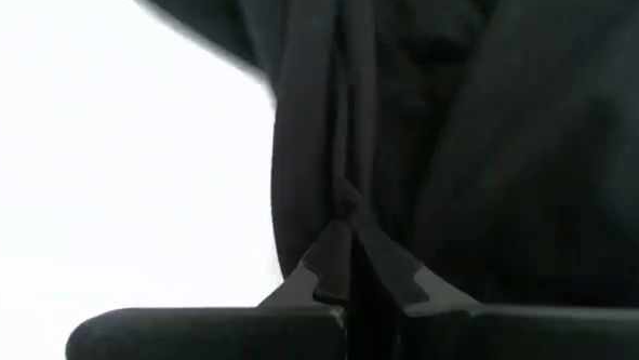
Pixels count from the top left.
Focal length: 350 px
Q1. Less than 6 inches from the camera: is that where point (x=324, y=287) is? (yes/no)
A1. yes

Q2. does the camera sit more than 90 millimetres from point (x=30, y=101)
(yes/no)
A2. yes

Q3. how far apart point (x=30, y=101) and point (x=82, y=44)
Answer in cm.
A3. approx. 4.4 centimetres

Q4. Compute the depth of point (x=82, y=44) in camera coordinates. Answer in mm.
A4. approx. 202 millimetres

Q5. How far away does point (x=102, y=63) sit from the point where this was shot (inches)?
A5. approx. 7.9 inches

